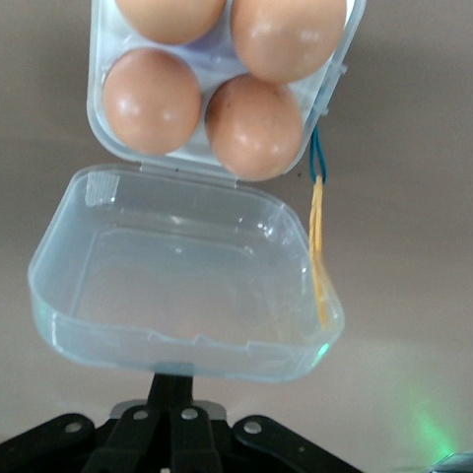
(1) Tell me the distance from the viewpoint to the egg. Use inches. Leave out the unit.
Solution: 6
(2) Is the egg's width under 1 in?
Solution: No.
